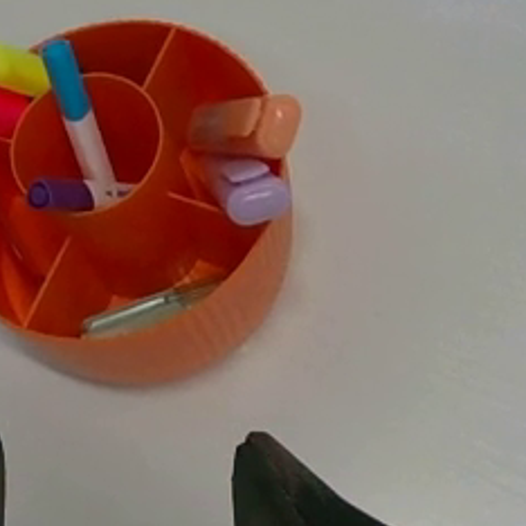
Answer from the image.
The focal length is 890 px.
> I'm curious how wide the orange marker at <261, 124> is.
2.0 cm
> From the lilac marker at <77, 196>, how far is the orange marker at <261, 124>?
7.5 cm
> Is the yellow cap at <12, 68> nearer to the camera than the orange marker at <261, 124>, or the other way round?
the orange marker
